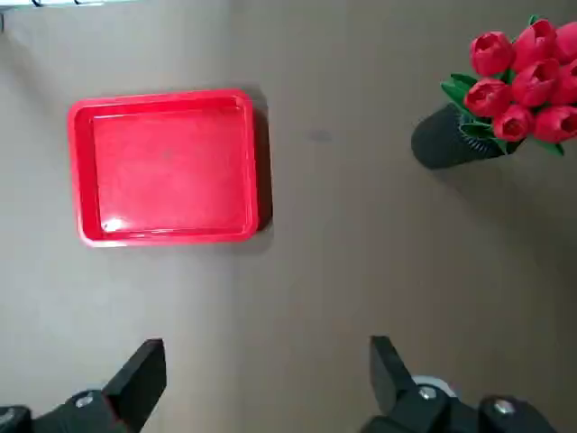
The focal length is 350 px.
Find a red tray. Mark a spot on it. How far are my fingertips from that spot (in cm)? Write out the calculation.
Where the fingertips would meet: pixel (270, 340), depth ≈ 15.6 cm
Red tray: pixel (165, 171), depth ≈ 64.1 cm
Ahead = object depth − fingertip depth = 64.1 − 15.6 = 48.5 cm
Right of the fingertips ≈ -22.0 cm
Down from the fingertips ≈ -14.0 cm
Distance = √(ahead² + right² + down²) = √(48.5² + (-22.0)² + (-14.0)²) = 55.1 cm
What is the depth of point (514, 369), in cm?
63.7
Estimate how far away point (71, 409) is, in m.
0.09
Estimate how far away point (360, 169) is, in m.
0.63
